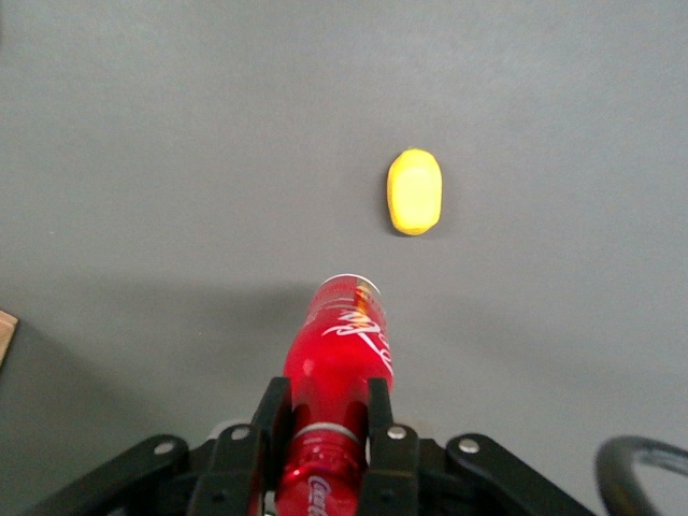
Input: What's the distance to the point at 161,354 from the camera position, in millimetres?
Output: 466
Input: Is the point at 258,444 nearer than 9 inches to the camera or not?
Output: Yes
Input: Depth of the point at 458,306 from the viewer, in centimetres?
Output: 45.2
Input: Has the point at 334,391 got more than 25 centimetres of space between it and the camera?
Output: No
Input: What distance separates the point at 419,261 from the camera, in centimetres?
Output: 44.2
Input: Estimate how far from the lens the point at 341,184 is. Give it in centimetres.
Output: 42.4
